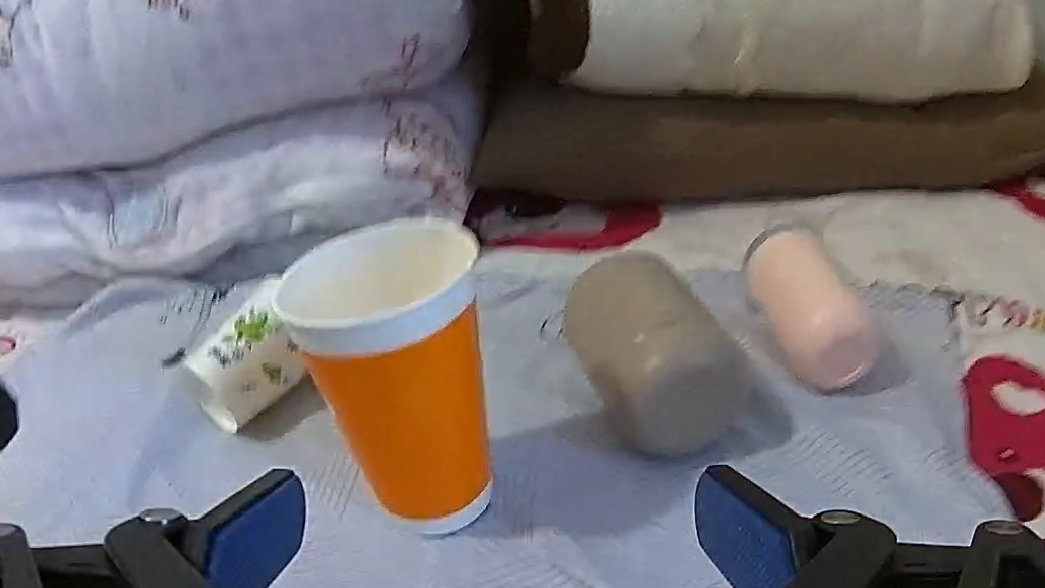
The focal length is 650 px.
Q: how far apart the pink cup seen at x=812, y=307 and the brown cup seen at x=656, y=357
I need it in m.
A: ~0.101 metres
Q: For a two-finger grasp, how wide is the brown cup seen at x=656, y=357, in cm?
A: roughly 6.6 centimetres
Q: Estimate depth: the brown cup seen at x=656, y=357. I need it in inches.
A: Close to 11.0 inches.
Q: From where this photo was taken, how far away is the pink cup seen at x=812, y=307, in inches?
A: That's 12.1 inches.
